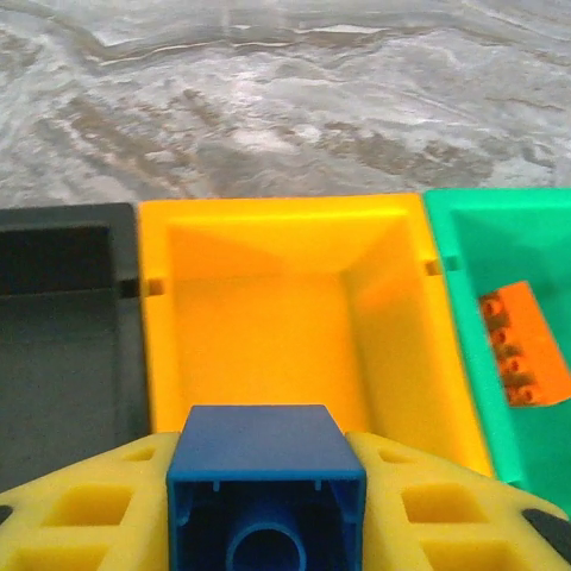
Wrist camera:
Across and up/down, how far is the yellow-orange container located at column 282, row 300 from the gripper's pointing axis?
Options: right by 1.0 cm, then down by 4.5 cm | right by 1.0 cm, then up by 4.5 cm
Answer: right by 1.0 cm, then down by 4.5 cm
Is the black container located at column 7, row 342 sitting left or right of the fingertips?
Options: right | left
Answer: left
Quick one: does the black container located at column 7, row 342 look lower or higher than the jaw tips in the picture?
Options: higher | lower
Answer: higher
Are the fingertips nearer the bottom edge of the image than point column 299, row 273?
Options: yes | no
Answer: yes
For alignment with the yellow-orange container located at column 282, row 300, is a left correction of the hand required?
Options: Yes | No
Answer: No
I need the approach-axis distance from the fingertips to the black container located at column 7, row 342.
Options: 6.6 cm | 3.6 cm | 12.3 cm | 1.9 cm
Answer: 12.3 cm
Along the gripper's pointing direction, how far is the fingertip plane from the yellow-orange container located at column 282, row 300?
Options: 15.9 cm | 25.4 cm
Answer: 15.9 cm
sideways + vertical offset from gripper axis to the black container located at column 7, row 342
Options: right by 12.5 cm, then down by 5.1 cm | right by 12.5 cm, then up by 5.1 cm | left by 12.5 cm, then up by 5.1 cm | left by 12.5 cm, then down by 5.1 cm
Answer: left by 12.5 cm, then down by 5.1 cm
